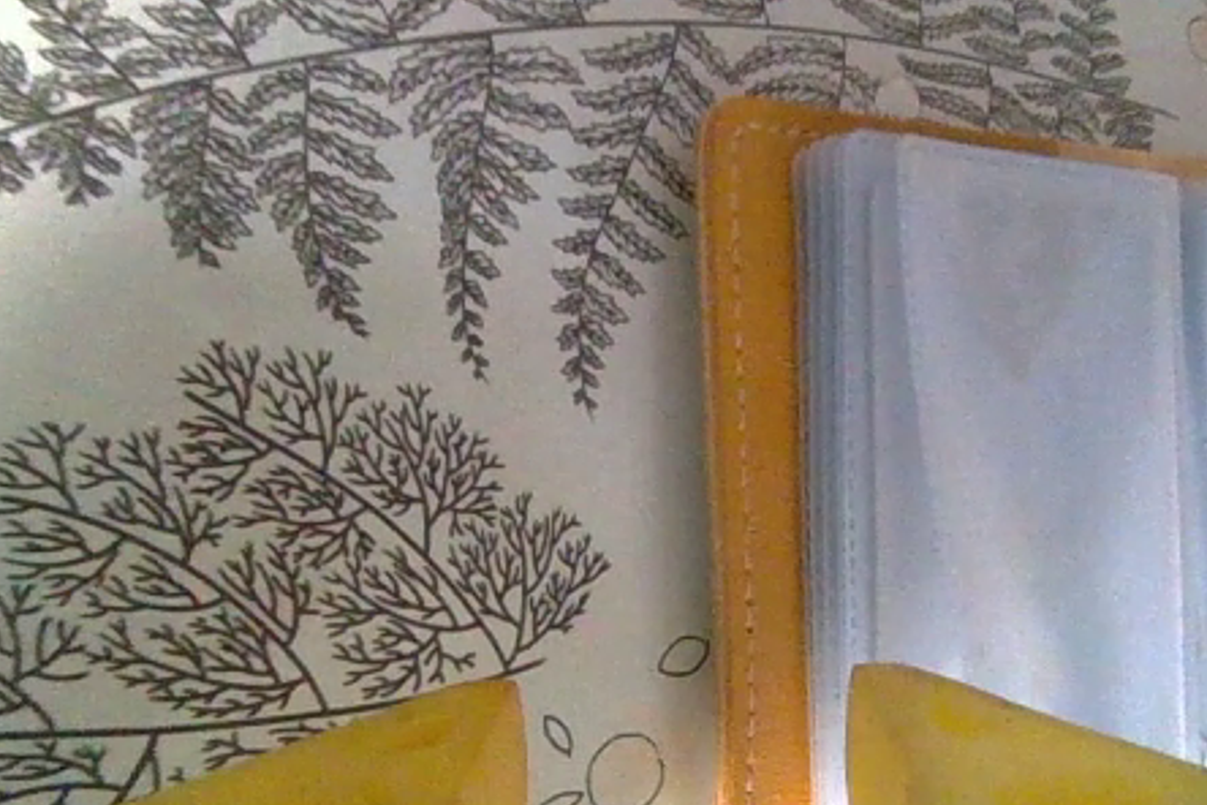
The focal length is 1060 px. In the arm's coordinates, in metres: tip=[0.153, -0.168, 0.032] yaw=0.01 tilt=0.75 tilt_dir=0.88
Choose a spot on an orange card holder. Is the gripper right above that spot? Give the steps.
Orange card holder: pixel (1094, 471)
Going straight down, the gripper lands at: (586, 680)
Gap right in the image: about 0.067 m
Gap up in the image: about 0.019 m
Image right, in the arm's axes = (cos(yaw), sin(yaw)) = (cos(0.01), sin(0.01)) = (1.000, 0.010)
Image up, in the arm's axes = (-sin(yaw), cos(yaw)) = (-0.010, 1.000)
Move = gap right * image right + gap up * image up = 0.067 * (1.000, 0.010) + 0.019 * (-0.010, 1.000) = (0.067, 0.020) m
New position = tip + move = (0.153, -0.168) + (0.067, 0.020) = (0.220, -0.148) m
Distance to move = sqrt(0.067^2 + 0.020^2) = 0.070 m
Lined up (within 0.02 m)? 0.070 >= 0.02, so no
